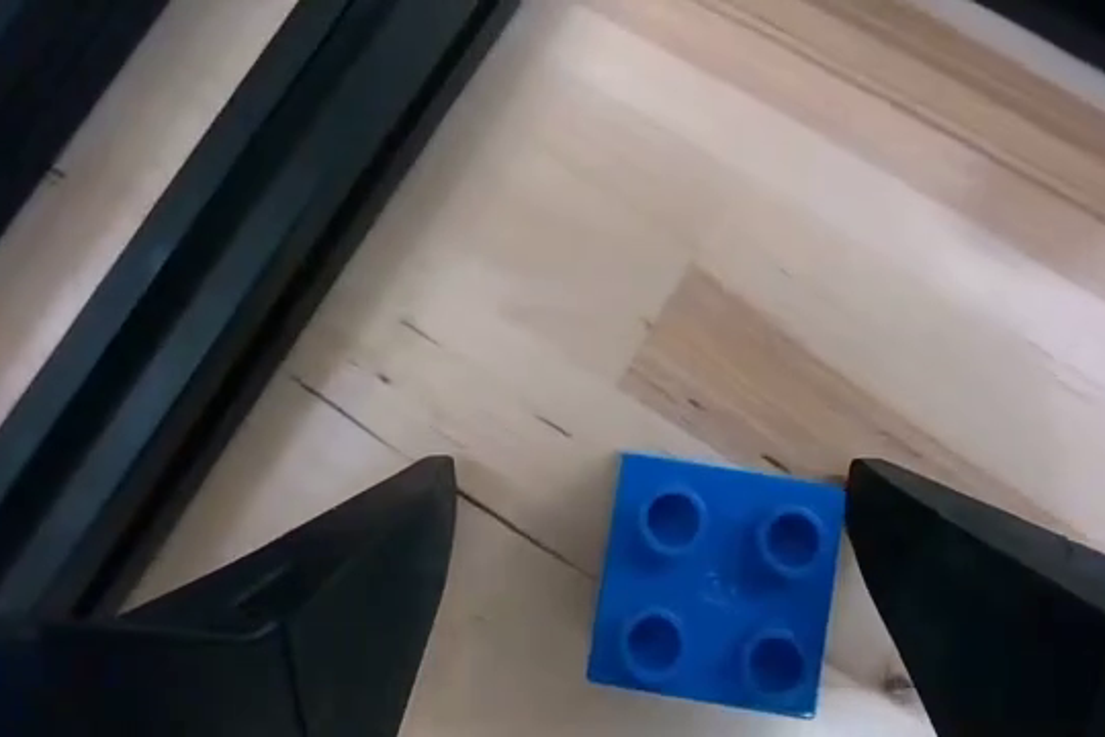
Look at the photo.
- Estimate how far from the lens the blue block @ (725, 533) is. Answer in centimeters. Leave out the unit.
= 9.1
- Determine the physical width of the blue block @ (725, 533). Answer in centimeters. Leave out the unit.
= 3.1
